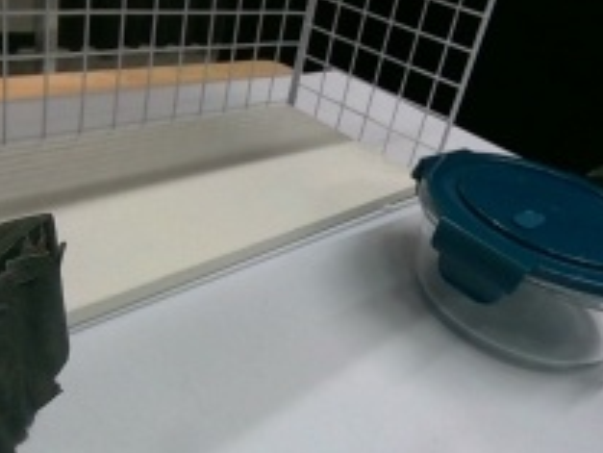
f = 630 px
Of pixel x=301, y=177 and pixel x=191, y=203, the shallower in depth is pixel x=191, y=203.
Of pixel x=356, y=264 and pixel x=128, y=327, the shallower in depth is pixel x=128, y=327.
Of pixel x=186, y=350 and pixel x=289, y=304, the shallower in depth is pixel x=186, y=350.
The range from the camera to pixel x=122, y=180 is 36.9 cm.
Taking depth into account, pixel x=186, y=350 and pixel x=122, y=180 are 13.2 cm apart.
